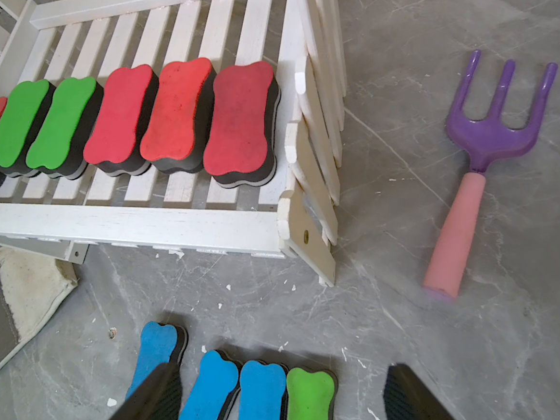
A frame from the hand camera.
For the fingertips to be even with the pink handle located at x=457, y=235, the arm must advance one hundred fifty-eight millimetres.
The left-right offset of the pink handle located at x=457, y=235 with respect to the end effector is one hundred forty-three millimetres to the right.
